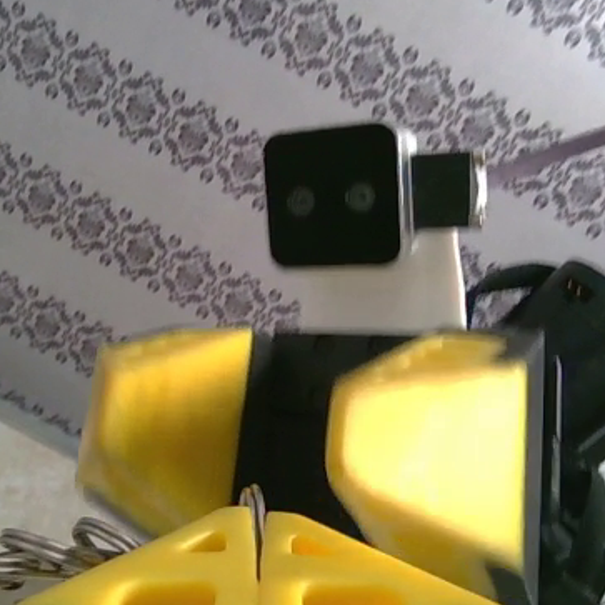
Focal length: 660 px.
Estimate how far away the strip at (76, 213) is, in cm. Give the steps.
Physical span ≈ 6.1 cm
Edges: (62, 241), (88, 192)
Span in pixels = sqrt((88 - 62)^2 + (241 - 192)^2) = 55 px
Distance from the camera = focal length * physical span / span in pixels = 660 * 6.1 / 55 = 73.2 cm
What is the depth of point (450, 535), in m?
0.102
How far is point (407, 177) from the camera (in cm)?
18.5
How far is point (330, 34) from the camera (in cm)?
60.6
